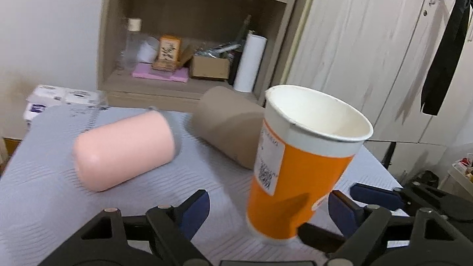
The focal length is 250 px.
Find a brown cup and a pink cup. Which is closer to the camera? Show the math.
Brown cup: at (226, 127), depth ~ 29.2 cm
Pink cup: at (123, 152), depth ~ 20.7 cm
Compare the depths: 20.7 < 29.2
Answer: pink cup
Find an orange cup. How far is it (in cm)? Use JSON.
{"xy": [296, 177], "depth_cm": 17.1}
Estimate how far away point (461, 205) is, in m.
0.160
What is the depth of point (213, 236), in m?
0.213
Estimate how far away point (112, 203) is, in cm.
20.1
